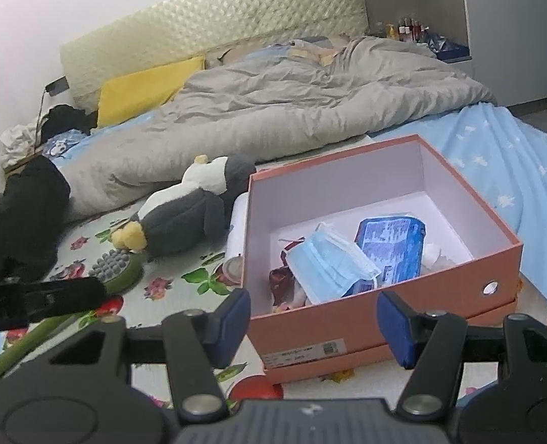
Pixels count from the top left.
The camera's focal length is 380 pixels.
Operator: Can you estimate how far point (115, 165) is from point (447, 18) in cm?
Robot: 189.6
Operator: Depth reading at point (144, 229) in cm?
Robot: 61.5
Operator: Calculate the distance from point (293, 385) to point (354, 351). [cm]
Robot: 8.8
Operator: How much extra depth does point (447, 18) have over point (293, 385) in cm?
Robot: 131.8
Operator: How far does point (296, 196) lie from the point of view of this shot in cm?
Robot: 66.7
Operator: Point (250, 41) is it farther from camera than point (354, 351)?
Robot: Yes
